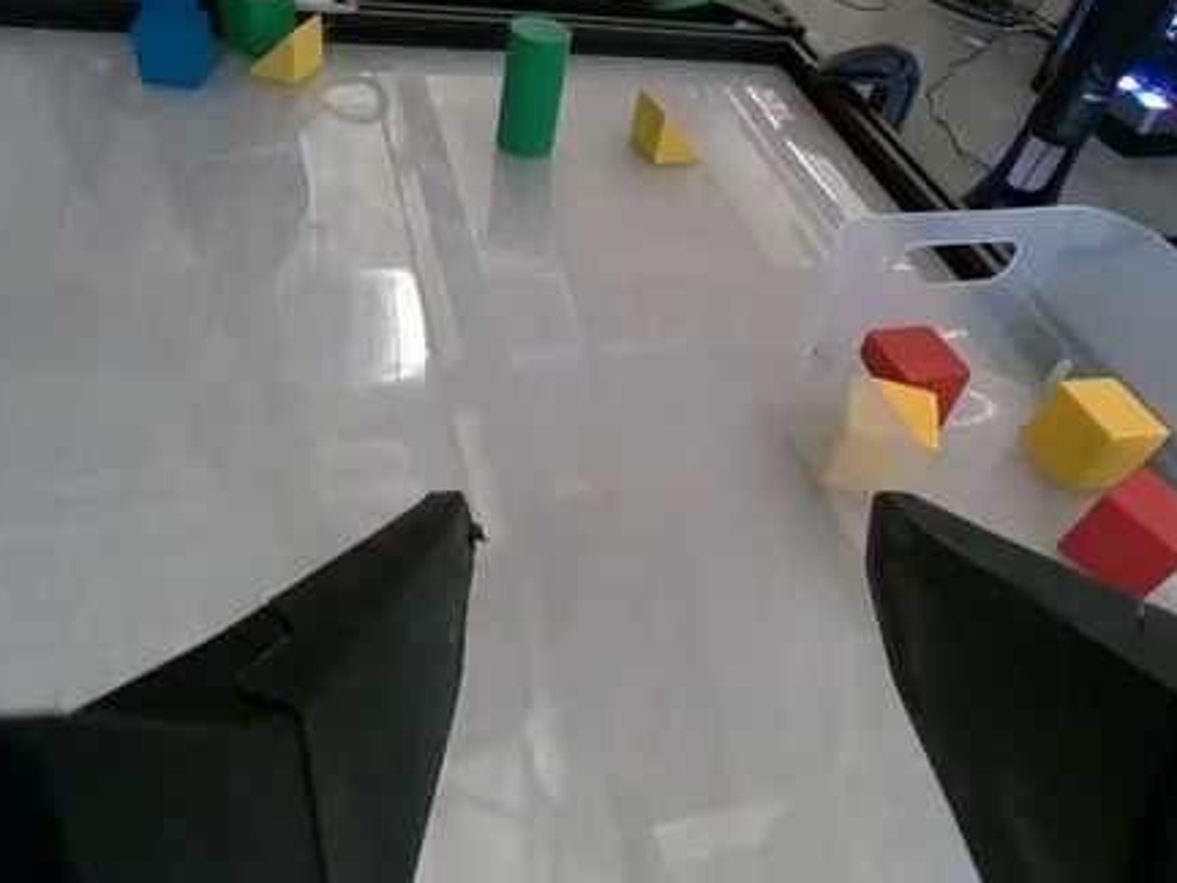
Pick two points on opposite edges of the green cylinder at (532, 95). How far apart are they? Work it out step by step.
Actual size ≈ 6.9 cm
Opposite edges: (524, 157), (543, 16)
Size in the image = √((543 - 524)² + (157 - 16)²) = 142 px
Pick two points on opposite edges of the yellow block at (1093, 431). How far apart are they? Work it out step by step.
Actual size ≈ 4.3 cm
Opposite edges: (1050, 475), (1133, 392)
Size in the image = √((1133 - 1050)² + (475 - 392)²) = 117 px
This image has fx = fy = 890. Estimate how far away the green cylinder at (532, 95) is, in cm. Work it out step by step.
Depth = focal length × actual size / size in the image = 890 × 6.9 / 142 = 43.2 cm
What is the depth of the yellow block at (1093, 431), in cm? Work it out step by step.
Depth = focal length × actual size / size in the image = 890 × 4.3 / 117 = 32.7 cm
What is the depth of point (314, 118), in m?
0.46
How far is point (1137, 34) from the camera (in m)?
1.92
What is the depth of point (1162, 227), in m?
2.40
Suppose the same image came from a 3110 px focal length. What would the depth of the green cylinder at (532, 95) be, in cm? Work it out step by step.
Depth = focal length × actual size / size in the image = 3110 × 6.9 / 142 = 151.1 cm
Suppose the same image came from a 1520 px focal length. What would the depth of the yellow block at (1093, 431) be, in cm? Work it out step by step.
Depth = focal length × actual size / size in the image = 1520 × 4.3 / 117 = 55.9 cm
